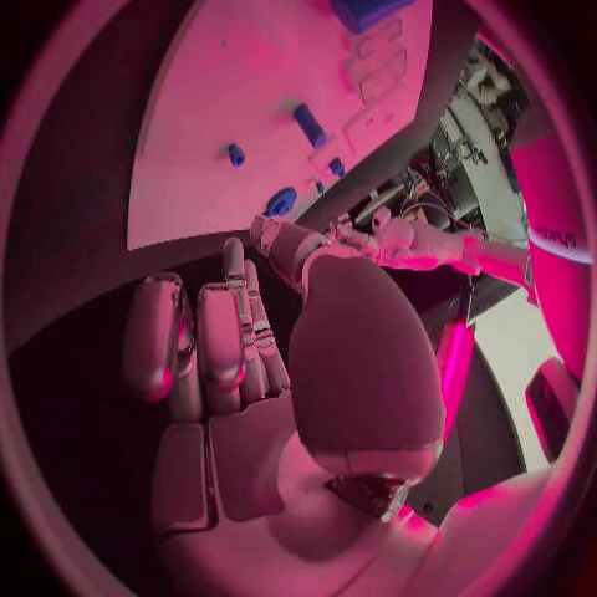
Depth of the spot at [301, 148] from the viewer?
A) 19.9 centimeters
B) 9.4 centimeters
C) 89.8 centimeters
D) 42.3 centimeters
A
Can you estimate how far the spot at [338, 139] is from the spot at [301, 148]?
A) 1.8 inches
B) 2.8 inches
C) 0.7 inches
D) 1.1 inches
B
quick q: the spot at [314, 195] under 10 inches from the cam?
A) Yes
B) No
B
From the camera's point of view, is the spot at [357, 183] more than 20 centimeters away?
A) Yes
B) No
A
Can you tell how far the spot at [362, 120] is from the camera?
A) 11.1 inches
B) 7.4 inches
B
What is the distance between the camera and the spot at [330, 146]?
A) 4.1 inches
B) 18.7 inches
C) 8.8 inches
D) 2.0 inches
C
